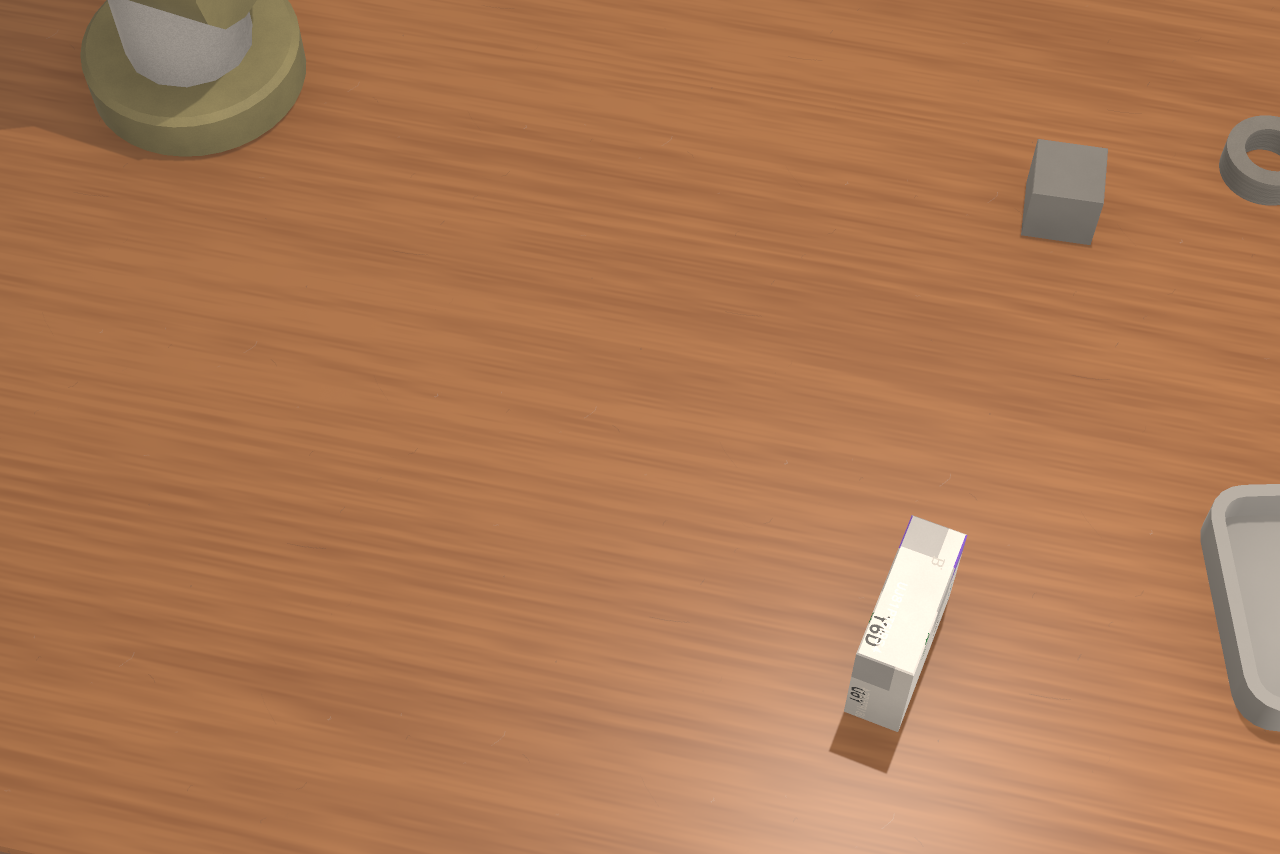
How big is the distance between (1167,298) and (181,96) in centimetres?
58.8

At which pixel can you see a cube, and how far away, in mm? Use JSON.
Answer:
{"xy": [1064, 191], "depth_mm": 1115}

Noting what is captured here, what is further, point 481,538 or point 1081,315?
point 1081,315

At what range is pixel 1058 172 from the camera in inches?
44.17

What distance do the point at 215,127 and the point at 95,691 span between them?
0.351 metres

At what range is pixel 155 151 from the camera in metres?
1.177

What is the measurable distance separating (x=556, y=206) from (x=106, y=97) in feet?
0.900

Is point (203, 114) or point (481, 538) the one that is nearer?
point (481, 538)

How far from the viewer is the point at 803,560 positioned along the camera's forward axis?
3.406 ft

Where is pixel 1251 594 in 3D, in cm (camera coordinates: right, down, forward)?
(31.9, 8.7, 102.3)

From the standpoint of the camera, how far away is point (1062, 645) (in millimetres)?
1012

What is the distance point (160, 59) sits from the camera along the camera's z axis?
1.146 m

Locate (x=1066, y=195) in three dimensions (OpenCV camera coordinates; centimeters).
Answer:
(24.2, -13.1, 111.3)

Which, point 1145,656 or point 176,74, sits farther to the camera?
point 176,74

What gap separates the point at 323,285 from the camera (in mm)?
1132

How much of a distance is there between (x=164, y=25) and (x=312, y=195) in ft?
0.420

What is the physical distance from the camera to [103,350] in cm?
110.9

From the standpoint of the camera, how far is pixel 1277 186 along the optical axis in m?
1.145
